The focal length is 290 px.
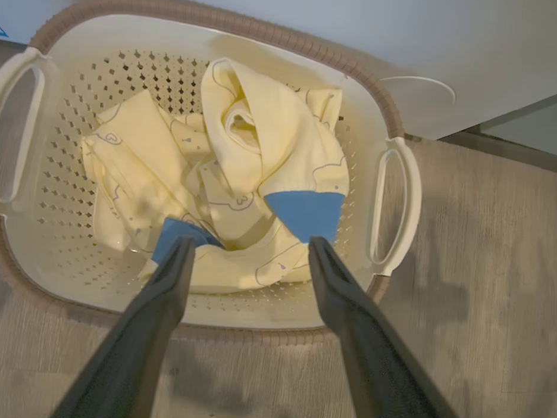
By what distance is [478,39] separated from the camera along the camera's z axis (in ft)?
0.722

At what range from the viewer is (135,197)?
273 millimetres

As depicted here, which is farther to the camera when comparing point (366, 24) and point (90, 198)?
point (90, 198)

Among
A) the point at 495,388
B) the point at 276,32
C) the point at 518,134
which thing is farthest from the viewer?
the point at 495,388

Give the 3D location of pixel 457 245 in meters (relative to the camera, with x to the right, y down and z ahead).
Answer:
(0.279, 0.058, 0.479)

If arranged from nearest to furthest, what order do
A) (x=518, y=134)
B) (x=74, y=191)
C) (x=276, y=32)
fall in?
(x=276, y=32)
(x=74, y=191)
(x=518, y=134)

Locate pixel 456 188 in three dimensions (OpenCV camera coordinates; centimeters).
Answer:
(28.3, -3.3, 48.6)

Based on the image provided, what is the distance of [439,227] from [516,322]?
0.223 m

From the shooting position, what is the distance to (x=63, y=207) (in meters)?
0.257

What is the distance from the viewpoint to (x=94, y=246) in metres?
0.264

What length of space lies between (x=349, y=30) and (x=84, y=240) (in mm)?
294

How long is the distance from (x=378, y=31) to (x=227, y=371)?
39.0 centimetres

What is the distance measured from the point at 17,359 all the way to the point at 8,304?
0.207 feet

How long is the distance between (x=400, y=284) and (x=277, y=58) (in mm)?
350

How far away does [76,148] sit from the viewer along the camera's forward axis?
0.264 meters

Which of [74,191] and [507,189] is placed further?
[507,189]

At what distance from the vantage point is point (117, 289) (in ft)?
0.724

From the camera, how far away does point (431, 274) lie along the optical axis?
455 millimetres

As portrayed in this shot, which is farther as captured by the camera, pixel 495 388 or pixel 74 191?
pixel 495 388

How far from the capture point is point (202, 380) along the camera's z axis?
1.152 ft

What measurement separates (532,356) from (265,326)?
0.547 m

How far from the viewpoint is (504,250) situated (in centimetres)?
51.3

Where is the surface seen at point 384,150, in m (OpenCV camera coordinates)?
(0.087, -0.048, 0.249)
